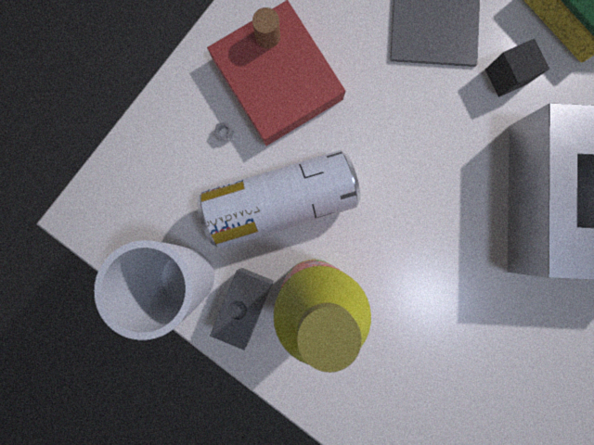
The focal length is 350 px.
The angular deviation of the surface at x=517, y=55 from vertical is 90 degrees.
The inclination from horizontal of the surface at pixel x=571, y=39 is 90 degrees.
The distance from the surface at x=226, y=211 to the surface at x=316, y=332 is 6 in.
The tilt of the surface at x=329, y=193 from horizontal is 23 degrees.
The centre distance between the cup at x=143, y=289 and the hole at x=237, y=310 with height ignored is 2 in.
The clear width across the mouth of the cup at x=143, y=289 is 2 in.
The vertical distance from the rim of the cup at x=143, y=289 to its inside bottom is 3 in.
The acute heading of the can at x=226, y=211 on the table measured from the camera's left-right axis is 17 degrees.
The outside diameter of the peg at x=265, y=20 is 1 in.
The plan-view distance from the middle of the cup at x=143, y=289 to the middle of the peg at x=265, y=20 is 9 in.
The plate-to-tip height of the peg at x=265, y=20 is 1 in.
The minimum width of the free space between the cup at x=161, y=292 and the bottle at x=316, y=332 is 2 in.
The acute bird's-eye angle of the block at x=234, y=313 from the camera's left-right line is 68 degrees.
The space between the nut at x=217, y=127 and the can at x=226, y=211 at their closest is 2 in.
